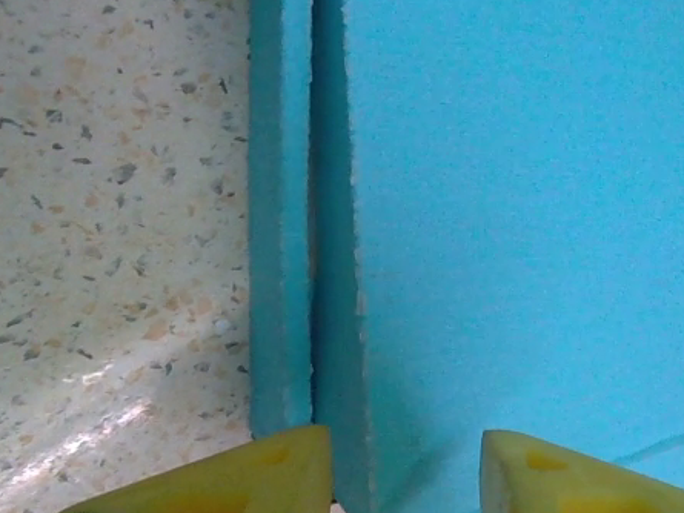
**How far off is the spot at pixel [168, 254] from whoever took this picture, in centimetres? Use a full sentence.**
Relative to the camera, the spot at pixel [168, 254] sits at a depth of 12.5 cm.

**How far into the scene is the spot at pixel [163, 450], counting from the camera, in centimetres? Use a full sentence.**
The range from the camera to the spot at pixel [163, 450] is 13.5 cm.

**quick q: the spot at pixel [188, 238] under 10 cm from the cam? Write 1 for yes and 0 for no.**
0

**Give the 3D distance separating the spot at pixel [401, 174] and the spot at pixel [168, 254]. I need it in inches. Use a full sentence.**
Going straight from the spot at pixel [401, 174] to the spot at pixel [168, 254] covers 2.1 in.

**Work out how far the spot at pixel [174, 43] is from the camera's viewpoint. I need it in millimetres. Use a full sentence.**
The distance from the camera to the spot at pixel [174, 43] is 116 mm.

